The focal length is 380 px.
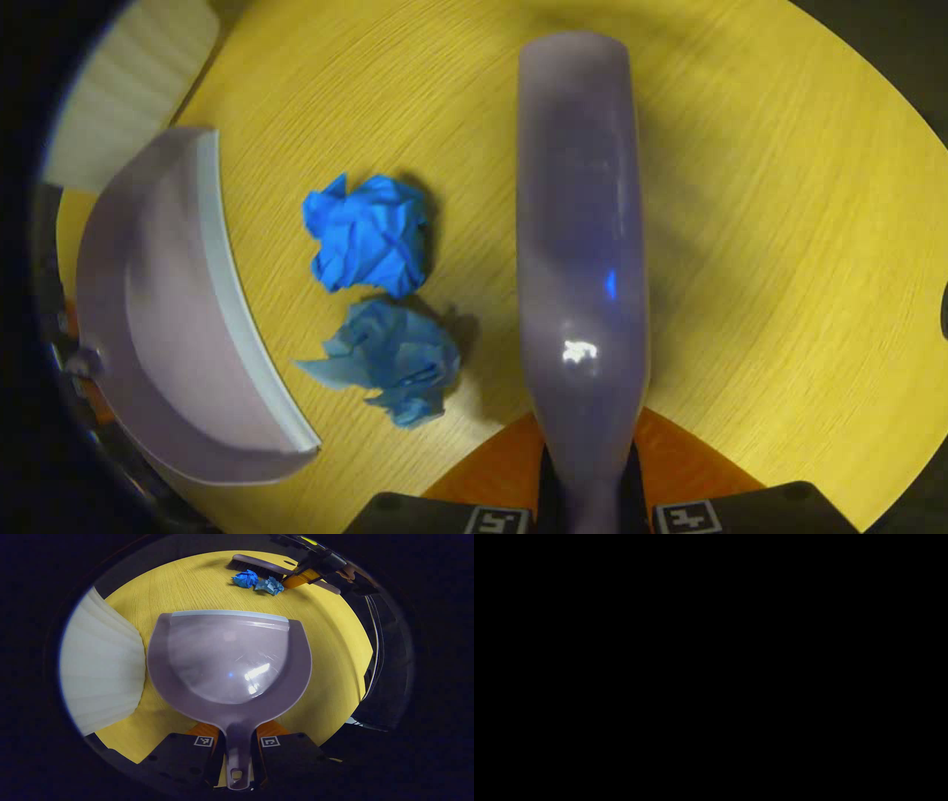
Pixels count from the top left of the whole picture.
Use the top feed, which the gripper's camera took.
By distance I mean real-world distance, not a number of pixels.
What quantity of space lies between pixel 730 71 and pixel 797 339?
15.7 centimetres

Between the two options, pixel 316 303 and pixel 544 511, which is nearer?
pixel 544 511

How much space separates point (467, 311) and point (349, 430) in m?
0.094

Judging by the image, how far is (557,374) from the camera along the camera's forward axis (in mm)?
94

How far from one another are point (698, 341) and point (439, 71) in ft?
0.602

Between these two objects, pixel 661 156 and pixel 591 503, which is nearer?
pixel 591 503

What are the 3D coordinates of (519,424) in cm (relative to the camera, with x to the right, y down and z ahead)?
(1.3, 6.3, 11.8)

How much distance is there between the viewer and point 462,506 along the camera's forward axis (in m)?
0.070

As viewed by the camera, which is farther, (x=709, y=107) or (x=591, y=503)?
(x=709, y=107)

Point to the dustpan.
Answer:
(165, 318)

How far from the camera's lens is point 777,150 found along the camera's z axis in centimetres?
12.0

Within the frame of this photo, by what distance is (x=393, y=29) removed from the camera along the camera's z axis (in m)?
0.161

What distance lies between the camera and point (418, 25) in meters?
0.158

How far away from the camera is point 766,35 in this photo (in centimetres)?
11.7

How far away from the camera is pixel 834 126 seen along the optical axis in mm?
110

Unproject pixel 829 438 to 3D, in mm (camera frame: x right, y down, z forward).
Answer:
(179, 113, 106)

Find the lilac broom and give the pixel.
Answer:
[577, 262]

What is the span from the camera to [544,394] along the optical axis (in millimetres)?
97

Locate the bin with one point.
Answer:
(143,71)

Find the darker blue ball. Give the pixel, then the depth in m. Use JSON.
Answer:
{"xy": [368, 232], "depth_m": 0.135}

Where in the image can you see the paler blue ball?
[390,366]

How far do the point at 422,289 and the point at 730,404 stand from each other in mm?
149
